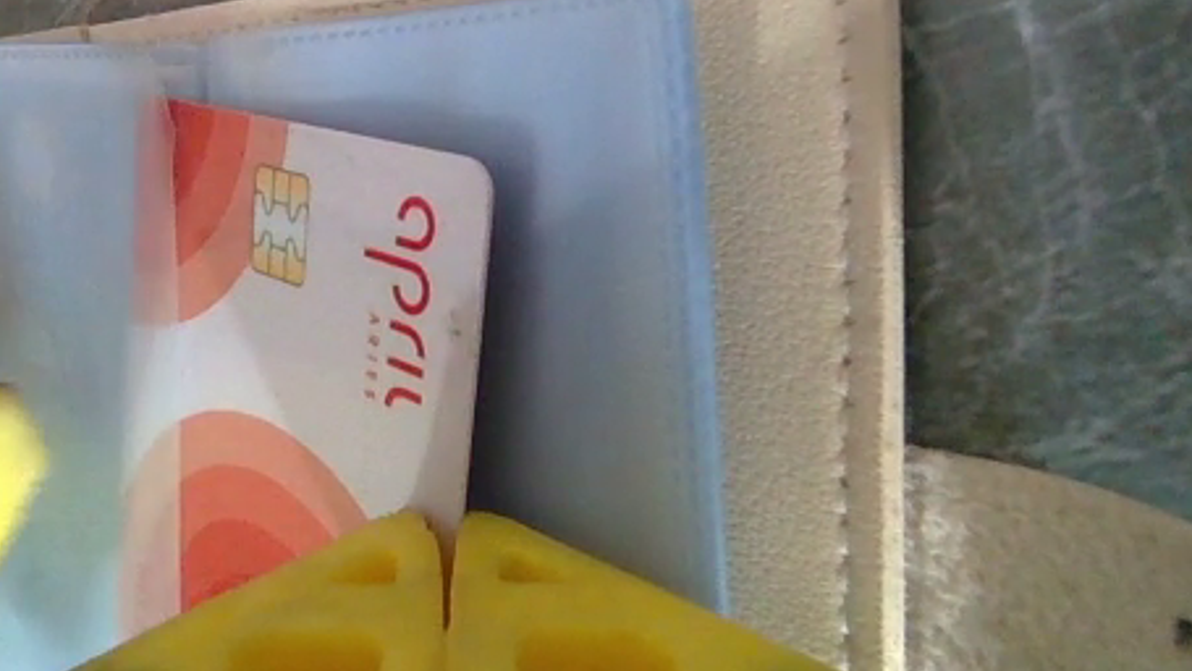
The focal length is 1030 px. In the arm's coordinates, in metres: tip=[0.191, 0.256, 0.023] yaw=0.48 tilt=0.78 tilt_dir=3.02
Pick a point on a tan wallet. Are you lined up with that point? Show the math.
Tan wallet: at (1009, 606)
Going straight down, the gripper lands at: (515, 541)
Error right in the image ~ 0.043 m
Error up in the image ~ 0.006 m (measured parallel to the ground, though from here the point appears below the landing spot)
Image right, in the arm's axes = (cos(yaw), sin(yaw)) = (cos(0.48), sin(0.48)) = (0.887, 0.462)
Image up, in the arm's axes = (-sin(yaw), cos(yaw)) = (-0.462, 0.887)
Move = error right * image right + error up * image up = 0.043 * (0.887, 0.462) + 0.006 * (-0.462, 0.887) = (0.035, 0.025) m
New position = tip + move = (0.191, 0.256) + (0.035, 0.025) = (0.226, 0.281) m
Length of the move = sqrt(0.035**2 + 0.025**2) = 0.043 m
Lined up (within 0.02 m)? 0.043 >= 0.02, so no
